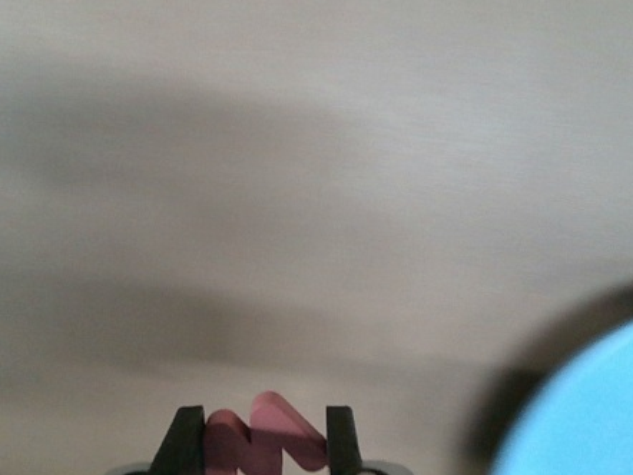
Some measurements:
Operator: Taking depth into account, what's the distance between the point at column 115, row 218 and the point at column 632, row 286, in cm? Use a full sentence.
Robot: Taking depth into account, the point at column 115, row 218 and the point at column 632, row 286 are 21.3 cm apart.
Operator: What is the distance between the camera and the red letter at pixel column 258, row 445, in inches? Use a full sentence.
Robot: In camera coordinates, the red letter at pixel column 258, row 445 has a depth of 5.6 in.
